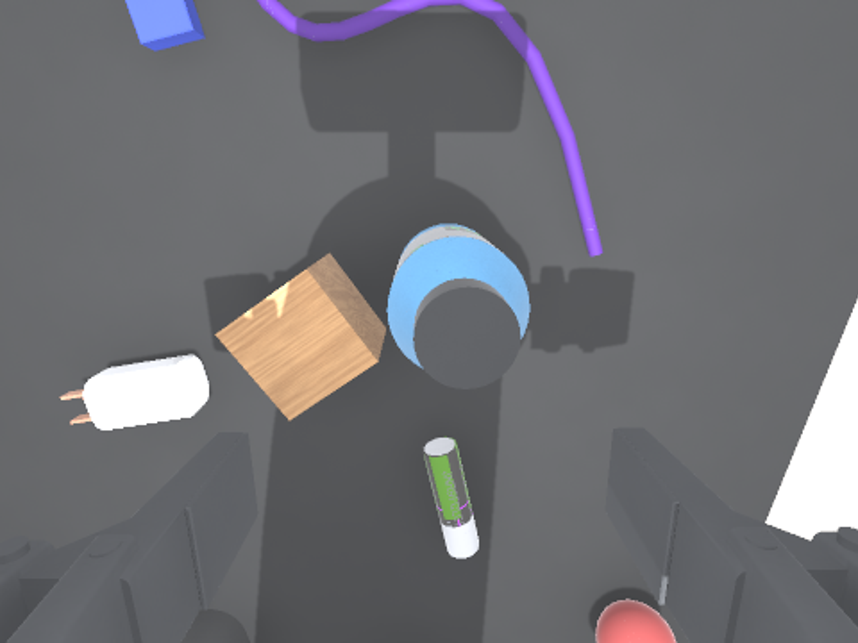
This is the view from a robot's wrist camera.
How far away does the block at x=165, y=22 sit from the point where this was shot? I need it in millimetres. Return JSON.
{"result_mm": 185}

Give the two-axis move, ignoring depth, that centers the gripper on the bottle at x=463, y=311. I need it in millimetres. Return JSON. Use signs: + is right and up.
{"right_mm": 9, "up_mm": 38}

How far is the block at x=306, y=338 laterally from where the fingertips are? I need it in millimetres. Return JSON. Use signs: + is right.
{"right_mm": -49}

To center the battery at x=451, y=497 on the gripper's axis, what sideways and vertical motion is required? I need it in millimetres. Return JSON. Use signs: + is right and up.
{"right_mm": 12, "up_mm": -82}

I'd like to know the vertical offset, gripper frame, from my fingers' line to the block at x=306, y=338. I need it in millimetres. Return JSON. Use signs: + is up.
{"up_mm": 14}

